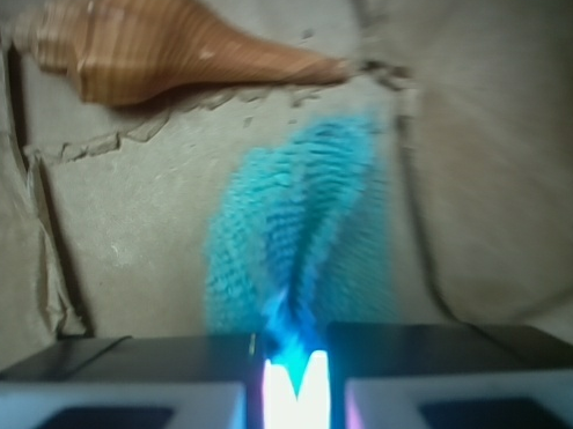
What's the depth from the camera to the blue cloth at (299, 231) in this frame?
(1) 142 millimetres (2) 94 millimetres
(2)
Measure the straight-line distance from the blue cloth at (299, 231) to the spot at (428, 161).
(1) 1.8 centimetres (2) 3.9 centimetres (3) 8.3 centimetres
(2)
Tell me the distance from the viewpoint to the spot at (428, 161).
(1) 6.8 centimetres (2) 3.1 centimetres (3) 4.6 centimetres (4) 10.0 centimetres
(4)
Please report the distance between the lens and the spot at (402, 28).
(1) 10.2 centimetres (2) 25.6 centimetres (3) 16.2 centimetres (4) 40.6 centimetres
(1)
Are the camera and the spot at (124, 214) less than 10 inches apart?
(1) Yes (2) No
(1)
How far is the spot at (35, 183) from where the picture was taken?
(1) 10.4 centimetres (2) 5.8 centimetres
(1)
